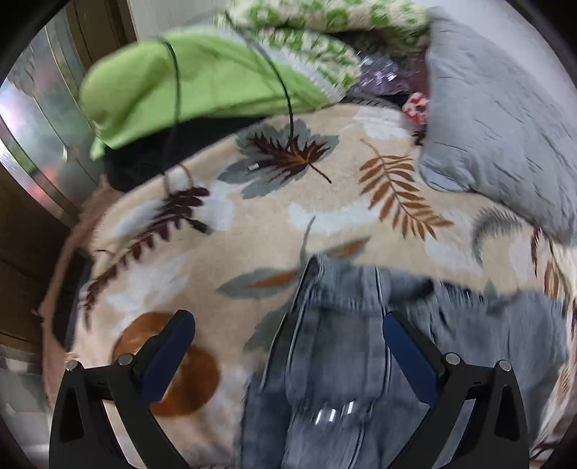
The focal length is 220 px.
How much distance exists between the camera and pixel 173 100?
20.5cm

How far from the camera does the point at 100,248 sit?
209 mm

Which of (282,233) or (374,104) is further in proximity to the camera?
(374,104)

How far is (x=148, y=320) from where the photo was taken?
182 mm

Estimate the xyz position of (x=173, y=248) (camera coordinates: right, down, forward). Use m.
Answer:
(-0.126, 0.000, 0.222)

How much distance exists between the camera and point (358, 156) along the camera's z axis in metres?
0.289

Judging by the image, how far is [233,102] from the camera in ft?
0.728

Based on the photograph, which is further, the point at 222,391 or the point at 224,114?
the point at 224,114

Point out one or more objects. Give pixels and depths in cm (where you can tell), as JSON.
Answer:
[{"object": "black cable", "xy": [284, 90]}, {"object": "green blanket", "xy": [198, 79], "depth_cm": 19.2}, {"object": "leaf-patterned beige blanket", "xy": [252, 223], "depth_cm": 24.3}]

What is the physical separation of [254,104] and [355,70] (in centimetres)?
18.8

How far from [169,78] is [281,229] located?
0.798 ft

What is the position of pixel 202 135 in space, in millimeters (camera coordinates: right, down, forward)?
(-106, -140, 234)

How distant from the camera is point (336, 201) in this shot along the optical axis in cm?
25.7

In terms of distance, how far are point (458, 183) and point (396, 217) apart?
0.560ft

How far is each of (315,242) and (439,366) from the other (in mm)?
184

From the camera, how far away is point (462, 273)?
22.4 centimetres

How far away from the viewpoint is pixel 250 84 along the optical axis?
0.694 feet

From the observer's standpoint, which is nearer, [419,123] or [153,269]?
[153,269]
